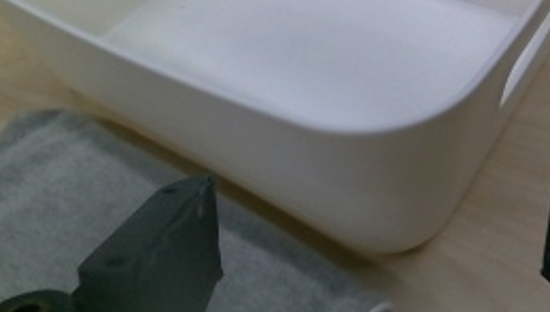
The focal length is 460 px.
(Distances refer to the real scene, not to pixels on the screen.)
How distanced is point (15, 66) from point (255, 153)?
0.246 metres

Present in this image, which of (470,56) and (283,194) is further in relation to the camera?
(470,56)

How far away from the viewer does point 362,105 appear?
0.814 feet

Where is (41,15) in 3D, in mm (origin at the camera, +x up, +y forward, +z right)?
(52, 186, -85)

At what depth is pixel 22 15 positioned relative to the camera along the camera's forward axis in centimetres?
20.1

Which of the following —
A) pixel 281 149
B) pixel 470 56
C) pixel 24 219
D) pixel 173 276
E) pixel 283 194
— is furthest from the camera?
pixel 470 56

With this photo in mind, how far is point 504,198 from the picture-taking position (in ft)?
0.640

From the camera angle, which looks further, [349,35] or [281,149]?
[349,35]

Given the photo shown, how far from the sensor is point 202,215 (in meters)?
0.092

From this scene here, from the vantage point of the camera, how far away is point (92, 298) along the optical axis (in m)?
0.069

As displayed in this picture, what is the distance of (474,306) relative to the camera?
0.171 meters

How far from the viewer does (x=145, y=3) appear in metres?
0.349

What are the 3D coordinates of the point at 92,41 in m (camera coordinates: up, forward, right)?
(0.039, 0.169, -0.061)

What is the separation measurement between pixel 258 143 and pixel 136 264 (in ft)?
0.276

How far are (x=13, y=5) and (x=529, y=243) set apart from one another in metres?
0.229

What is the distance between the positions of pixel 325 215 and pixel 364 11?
17.2cm

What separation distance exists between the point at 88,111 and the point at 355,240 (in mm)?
190

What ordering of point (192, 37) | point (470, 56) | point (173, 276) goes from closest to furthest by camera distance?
1. point (173, 276)
2. point (470, 56)
3. point (192, 37)

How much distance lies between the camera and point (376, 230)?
166 mm

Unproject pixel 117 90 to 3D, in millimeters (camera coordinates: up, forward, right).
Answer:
(27, 206, -65)

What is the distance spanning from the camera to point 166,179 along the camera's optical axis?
0.205 metres

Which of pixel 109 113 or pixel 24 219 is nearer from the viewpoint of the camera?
pixel 24 219

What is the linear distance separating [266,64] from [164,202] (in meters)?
0.206
